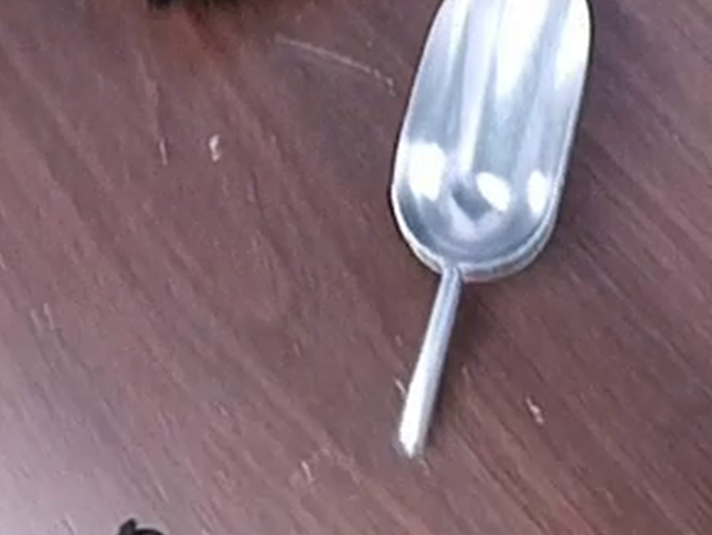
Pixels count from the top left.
Query: Does the camera see the surface at (555, 1) at a greater distance than the surface at (57, 171)?
Result: Nope
Query: Camera distance of the surface at (543, 171)? (Unit: mm) A rough figure will do. Tell me briefly.
Result: Somewhere near 284 mm.
Query: how far is the surface at (240, 89) from the surface at (555, 1) in real life
(Unit: mm) A rough figure will do. Tell me briefly.
Result: ~134 mm
Query: How far back from the lens is the surface at (535, 316)? (Unit: mm) A rough figure will do. Answer in a sentence.
Result: That's 309 mm.
Query: Say how far the surface at (543, 171) is from the surface at (710, 13). (Unit: mm) A rough figure will do. Tell me briefly.
Result: Best guess: 147 mm.
Query: If I'm looking through this camera, how far away is the surface at (671, 356)? (Unit: mm) A rough figure will do. Tell me briefly.
Result: Estimated at 303 mm.
Query: If I drew a straight line from the surface at (57, 171) to the surface at (535, 316), how long would it be? (Unit: mm) A rough figure will do. Tell me briefly.
Result: Best guess: 199 mm.
